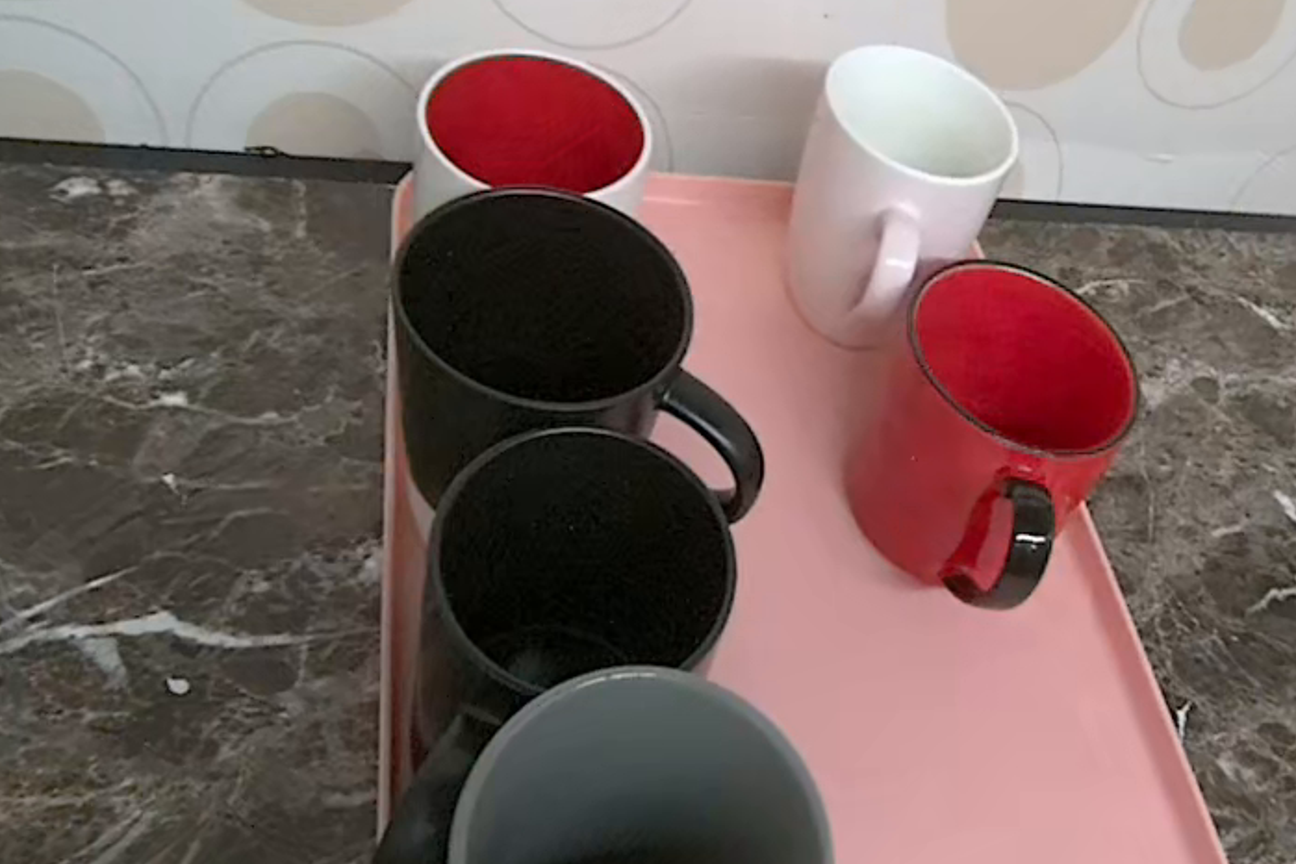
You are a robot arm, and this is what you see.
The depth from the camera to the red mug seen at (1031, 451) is 0.41 meters.
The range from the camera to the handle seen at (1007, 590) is 0.41 meters.
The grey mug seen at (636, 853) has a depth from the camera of 0.34 meters.
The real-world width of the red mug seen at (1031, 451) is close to 0.09 meters.
